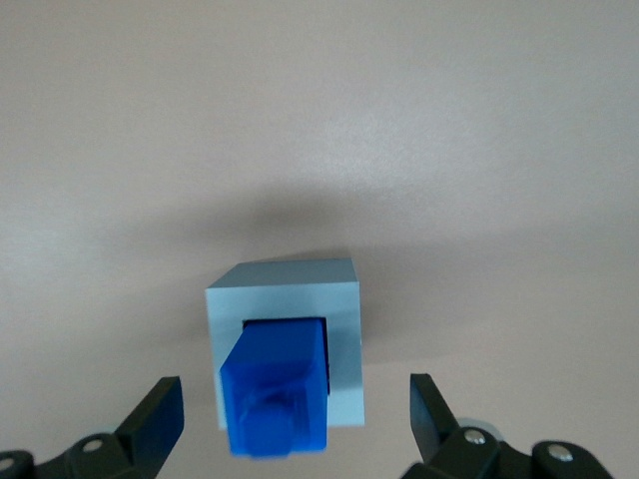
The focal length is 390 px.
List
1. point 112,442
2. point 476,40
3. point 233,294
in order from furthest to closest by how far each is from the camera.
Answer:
point 476,40, point 233,294, point 112,442

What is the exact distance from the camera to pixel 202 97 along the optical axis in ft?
0.94

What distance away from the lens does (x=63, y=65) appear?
286 mm

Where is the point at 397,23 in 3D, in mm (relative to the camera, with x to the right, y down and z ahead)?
(54, -158, 278)

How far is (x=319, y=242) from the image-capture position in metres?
0.30

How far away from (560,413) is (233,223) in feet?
0.99

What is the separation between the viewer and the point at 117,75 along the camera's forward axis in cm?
28.6

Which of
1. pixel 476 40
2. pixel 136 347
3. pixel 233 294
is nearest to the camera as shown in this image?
pixel 233 294

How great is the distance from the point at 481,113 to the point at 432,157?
0.05 metres

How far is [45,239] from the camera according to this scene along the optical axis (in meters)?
0.30

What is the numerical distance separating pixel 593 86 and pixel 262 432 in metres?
0.32

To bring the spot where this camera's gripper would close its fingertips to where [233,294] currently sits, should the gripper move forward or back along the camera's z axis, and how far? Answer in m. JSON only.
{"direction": "forward", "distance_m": 0.071}

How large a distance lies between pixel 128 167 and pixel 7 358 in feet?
0.62

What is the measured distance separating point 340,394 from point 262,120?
0.655 feet

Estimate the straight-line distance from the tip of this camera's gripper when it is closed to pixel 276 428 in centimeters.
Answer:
3.0

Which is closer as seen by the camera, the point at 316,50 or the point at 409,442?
the point at 316,50

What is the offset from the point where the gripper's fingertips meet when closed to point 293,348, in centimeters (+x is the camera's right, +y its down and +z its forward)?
(-0.5, -0.1, 3.1)

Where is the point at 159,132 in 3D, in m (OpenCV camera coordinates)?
(-0.125, -0.082, 0.290)

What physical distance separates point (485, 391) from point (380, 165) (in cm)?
20.0

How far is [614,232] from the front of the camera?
0.954 ft

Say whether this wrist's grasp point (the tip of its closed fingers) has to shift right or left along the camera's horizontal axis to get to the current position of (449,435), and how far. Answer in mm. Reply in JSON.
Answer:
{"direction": "right", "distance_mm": 42}

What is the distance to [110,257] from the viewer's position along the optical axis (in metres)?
0.30

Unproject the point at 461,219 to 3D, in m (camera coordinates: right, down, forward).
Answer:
(0.105, -0.016, 0.293)

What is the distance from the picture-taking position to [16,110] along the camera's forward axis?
11.44 inches

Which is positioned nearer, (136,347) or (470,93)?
(470,93)

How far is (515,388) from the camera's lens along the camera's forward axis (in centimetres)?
30.6

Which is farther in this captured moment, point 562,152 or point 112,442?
point 562,152
